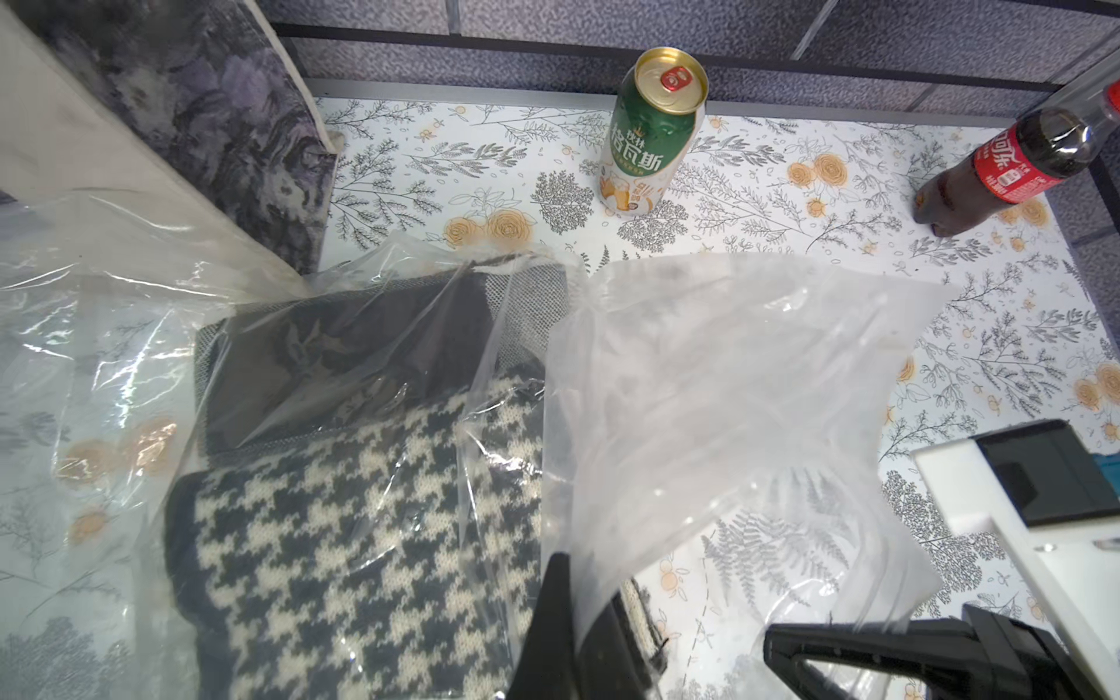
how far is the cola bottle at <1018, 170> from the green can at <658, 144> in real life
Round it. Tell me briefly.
Looks like 33 centimetres.

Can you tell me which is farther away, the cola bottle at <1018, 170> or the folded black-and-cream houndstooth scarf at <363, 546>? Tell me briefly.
I think the cola bottle.

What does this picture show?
A robot or hand-held gripper at a clear plastic bag holding a folded houndstooth knit, with a drink can and a soda bottle behind it on a floral surface.

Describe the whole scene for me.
A folded dark and cream houndstooth knit sits in a clear plastic bag on a surface with a floral print. A green and white drink can and a bottle of dark soda with a red label stand toward the back, near a grey-purple tile-patterned wall. Black gripper parts and a white device poke in at the bottom and right.

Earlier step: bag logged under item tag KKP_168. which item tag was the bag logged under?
KKP_168

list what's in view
bagged houndstooth knit, drink can, soda bottle, gripper parts, floral-print surface

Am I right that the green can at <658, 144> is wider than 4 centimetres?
yep

